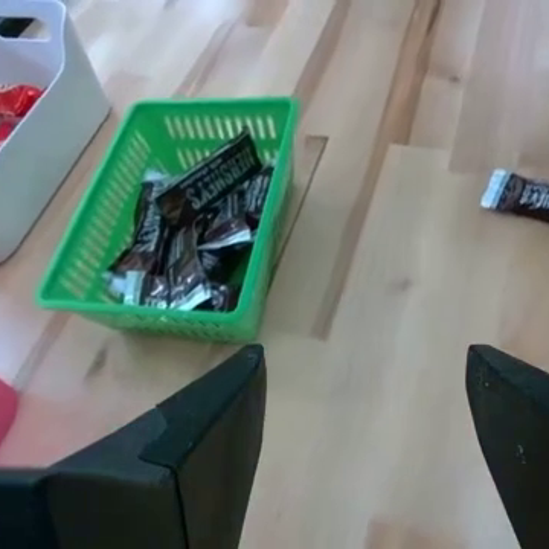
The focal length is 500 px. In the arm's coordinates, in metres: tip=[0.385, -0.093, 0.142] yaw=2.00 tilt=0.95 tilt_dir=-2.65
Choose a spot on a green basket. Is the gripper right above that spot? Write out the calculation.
Green basket: pixel (145, 182)
Where the gripper would land: (376, 493)
Offset right in the image ~ -0.136 m
Offset up in the image ~ 0.184 m
Image right, in the arm's axes = (cos(yaw), sin(yaw)) = (cos(2.00), sin(2.00)) = (-0.416, 0.909)
Image up, in the arm's axes = (-sin(yaw), cos(yaw)) = (-0.909, -0.416)
Move = offset right * image right + offset up * image up = -0.136 * (-0.416, 0.909) + 0.184 * (-0.909, -0.416) = (-0.111, -0.200) m
New position = tip + move = (0.385, -0.093) + (-0.111, -0.200) = (0.274, -0.293) m
Distance to move = sqrt((-0.111)**2 + (-0.200)**2) = 0.229 m
Lined up (within 0.02 m)? 0.229 >= 0.02, so no
